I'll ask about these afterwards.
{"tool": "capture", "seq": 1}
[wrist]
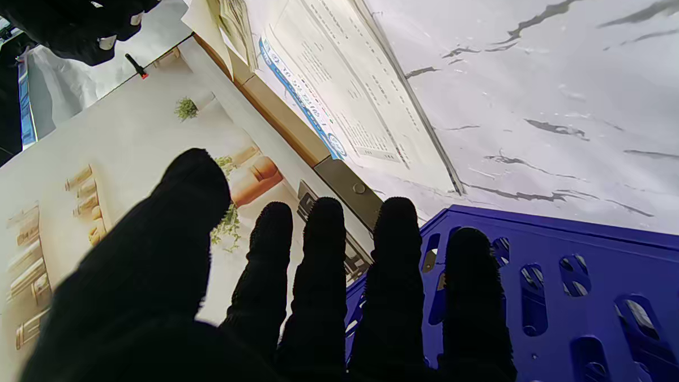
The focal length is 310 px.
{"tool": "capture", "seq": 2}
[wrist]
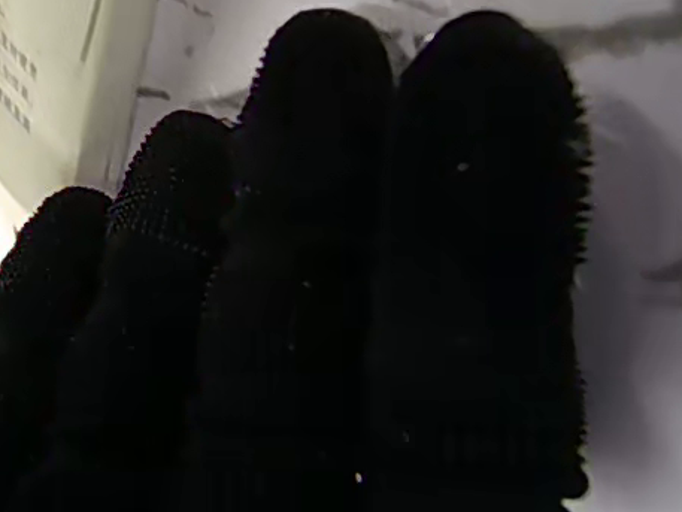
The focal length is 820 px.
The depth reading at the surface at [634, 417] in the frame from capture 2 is 10.8 cm.
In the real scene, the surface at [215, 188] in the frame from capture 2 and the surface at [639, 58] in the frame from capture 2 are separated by 4.5 cm, point to point.
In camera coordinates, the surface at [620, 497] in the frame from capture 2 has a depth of 11.3 cm.
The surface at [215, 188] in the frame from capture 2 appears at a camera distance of 10.0 cm.
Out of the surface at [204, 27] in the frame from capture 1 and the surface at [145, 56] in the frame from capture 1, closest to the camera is the surface at [204, 27] in the frame from capture 1.
